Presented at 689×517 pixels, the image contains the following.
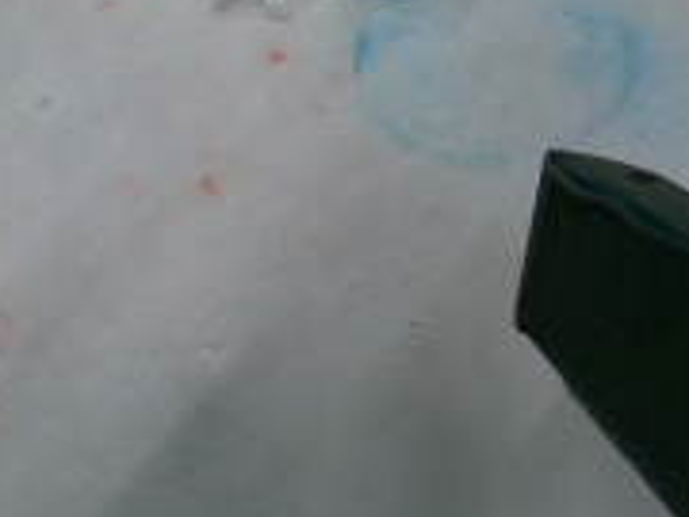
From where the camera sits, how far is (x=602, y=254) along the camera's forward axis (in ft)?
0.288

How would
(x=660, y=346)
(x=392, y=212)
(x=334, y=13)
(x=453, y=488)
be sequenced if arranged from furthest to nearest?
(x=334, y=13) > (x=392, y=212) > (x=453, y=488) > (x=660, y=346)

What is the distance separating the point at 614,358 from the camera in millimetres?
88

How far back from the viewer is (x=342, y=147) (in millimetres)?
142

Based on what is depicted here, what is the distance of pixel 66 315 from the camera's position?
5.18 inches

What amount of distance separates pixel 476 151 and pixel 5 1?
10.5 cm

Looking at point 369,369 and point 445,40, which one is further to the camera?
point 445,40

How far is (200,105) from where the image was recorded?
0.491 ft

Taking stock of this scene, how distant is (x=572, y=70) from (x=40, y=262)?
9.4cm

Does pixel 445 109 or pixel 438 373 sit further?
pixel 445 109

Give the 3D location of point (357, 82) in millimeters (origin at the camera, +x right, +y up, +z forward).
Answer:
(2, 31, 148)

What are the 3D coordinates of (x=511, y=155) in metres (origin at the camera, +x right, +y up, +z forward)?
(0.025, 0.016, 0.138)

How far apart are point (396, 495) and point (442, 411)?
0.013 metres

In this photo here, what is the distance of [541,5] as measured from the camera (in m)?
0.151

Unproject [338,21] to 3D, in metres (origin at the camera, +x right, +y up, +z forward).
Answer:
(-0.002, 0.044, 0.155)

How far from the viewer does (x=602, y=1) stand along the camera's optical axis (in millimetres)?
151

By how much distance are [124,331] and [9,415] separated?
0.023m

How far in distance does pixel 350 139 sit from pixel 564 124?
33 mm

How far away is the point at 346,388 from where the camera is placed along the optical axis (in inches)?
4.80

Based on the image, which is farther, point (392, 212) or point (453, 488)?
point (392, 212)

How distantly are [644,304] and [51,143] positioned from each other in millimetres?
108

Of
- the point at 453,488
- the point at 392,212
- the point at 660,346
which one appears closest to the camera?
the point at 660,346

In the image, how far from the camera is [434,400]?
0.120m
